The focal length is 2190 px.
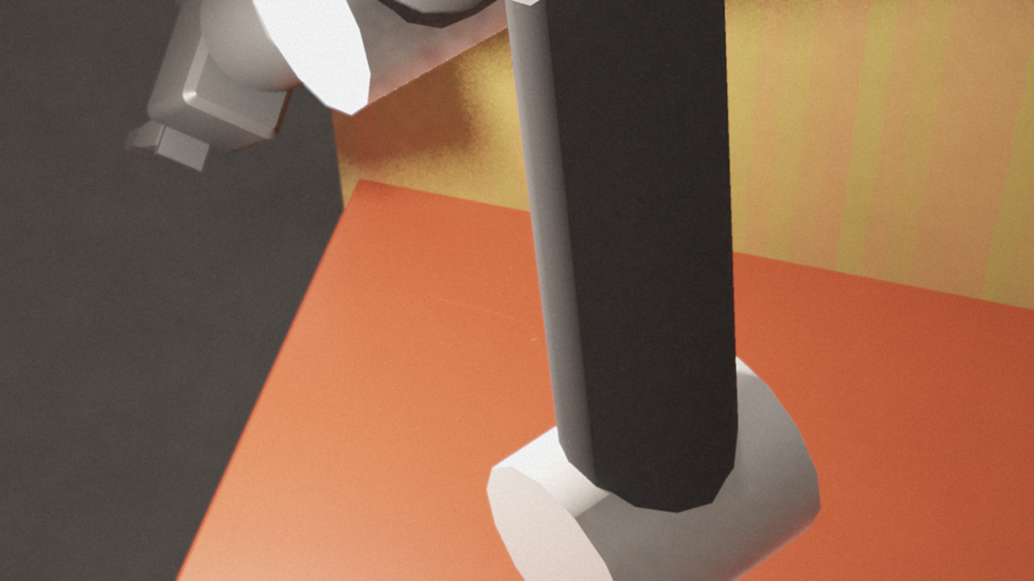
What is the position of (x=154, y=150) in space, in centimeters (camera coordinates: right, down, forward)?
(-16.6, -6.4, 100.1)

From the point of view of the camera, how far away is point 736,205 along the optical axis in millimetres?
1117

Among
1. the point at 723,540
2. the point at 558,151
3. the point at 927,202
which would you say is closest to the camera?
the point at 558,151

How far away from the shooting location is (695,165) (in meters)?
0.675

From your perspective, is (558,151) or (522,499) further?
(522,499)

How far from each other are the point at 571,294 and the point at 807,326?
0.415 m

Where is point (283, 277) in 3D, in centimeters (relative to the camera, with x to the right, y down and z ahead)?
(-21.8, -1.2, 204.1)

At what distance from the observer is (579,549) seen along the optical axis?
78.6 cm

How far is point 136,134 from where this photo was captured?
1.027 meters

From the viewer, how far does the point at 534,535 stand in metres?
0.817

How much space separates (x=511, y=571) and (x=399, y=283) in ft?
0.614

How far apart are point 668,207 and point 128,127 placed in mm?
1561

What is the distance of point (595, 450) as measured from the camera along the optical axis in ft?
2.519

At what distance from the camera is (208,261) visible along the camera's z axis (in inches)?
80.97

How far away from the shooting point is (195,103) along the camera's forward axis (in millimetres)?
929

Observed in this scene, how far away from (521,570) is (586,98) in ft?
0.856

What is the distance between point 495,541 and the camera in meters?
1.032

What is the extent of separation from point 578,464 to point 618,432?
1.36 inches

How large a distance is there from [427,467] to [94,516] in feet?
2.888

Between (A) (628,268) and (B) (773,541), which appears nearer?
(A) (628,268)

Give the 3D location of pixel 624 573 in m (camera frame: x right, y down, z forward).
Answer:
(0.038, 0.101, 0.776)

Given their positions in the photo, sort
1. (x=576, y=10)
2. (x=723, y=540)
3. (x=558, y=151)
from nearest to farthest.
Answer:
(x=576, y=10), (x=558, y=151), (x=723, y=540)

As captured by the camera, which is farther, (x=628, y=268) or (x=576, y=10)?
(x=628, y=268)
